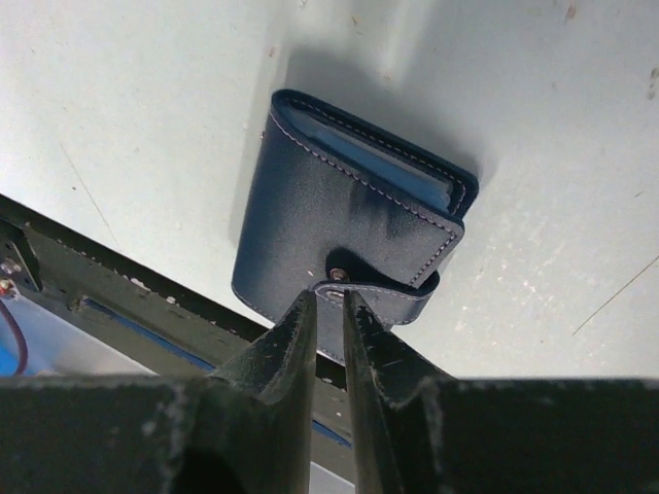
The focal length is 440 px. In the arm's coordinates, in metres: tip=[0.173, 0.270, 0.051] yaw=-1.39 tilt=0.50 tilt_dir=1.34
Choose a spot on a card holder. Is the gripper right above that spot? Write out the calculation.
Card holder: at (358, 205)
Going straight down, the gripper lands at: (357, 260)
Gap right in the image ≈ -0.001 m
Gap up in the image ≈ 0.025 m
Image right, in the arm's axes = (cos(yaw), sin(yaw)) = (cos(-1.39), sin(-1.39)) = (0.180, -0.984)
Image up, in the arm's axes = (-sin(yaw), cos(yaw)) = (0.984, 0.180)
Move = gap right × image right + gap up × image up = -0.001 × (0.180, -0.984) + 0.025 × (0.984, 0.180) = (0.024, 0.005) m
Goal = tip + move = (0.173, 0.270) + (0.024, 0.005) = (0.197, 0.275) m
Length of the move = √(0.024² + 0.005²) = 0.025 m
Lined up (within 0.02 m)? 0.025 ≥ 0.02, so no
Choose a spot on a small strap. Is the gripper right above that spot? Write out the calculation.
Small strap: at (395, 304)
Going straight down, the gripper lands at: (357, 260)
Gap right in the image ≈ 0.016 m
Gap up in the image ≈ -0.016 m
Image right, in the arm's axes = (cos(yaw), sin(yaw)) = (cos(-1.39), sin(-1.39)) = (0.180, -0.984)
Image up, in the arm's axes = (-sin(yaw), cos(yaw)) = (0.984, 0.180)
Move = gap right × image right + gap up × image up = 0.016 × (0.180, -0.984) + (-0.016) × (0.984, 0.180) = (-0.013, -0.019) m
Goal = tip + move = (0.173, 0.270) + (-0.013, -0.019) = (0.160, 0.251) m
Length of the move = √((-0.013)² + (-0.019)²) = 0.023 m
Lined up (within 0.02 m)? 0.023 ≥ 0.02, so no
